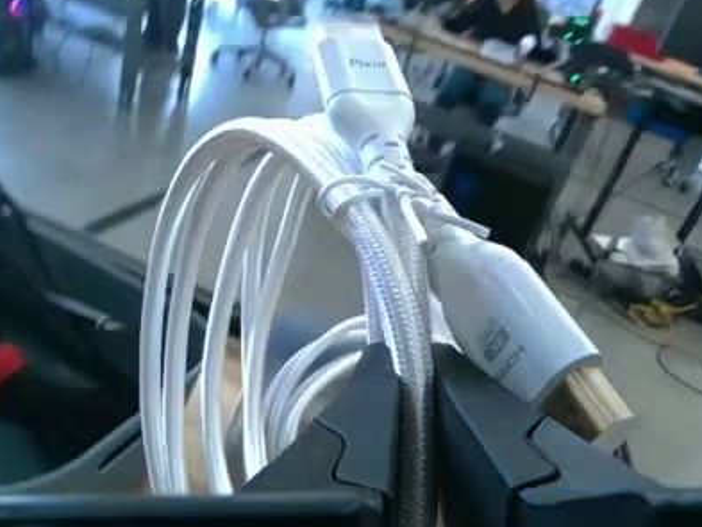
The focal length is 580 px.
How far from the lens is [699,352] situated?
2830 millimetres

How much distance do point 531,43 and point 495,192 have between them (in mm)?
842

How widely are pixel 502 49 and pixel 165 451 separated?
313.2 centimetres

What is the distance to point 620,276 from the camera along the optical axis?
10.544 feet

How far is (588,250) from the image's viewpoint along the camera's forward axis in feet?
10.591

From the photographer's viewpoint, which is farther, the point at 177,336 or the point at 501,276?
the point at 177,336

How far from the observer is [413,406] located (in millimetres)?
90

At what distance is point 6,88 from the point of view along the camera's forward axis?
307.0cm

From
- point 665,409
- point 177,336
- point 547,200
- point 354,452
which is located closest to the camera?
point 354,452

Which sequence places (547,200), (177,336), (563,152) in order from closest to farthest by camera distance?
1. (177,336)
2. (547,200)
3. (563,152)

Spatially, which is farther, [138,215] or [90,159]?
[90,159]

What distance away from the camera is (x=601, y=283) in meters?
3.212

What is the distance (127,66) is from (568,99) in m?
2.374

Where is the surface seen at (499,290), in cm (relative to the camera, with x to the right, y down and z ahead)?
(2.5, 0.5, 9.8)

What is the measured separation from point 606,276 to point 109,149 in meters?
2.677

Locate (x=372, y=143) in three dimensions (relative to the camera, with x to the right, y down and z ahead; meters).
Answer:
(0.005, -0.025, 0.124)

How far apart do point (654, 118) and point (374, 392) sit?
3497mm

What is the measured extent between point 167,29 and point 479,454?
13.508 ft

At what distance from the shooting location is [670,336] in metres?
2.898

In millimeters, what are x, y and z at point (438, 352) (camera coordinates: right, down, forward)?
(16, 16, 104)

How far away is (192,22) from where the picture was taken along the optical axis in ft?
12.311

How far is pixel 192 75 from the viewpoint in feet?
13.234

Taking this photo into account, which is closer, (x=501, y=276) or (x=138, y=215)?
(x=501, y=276)
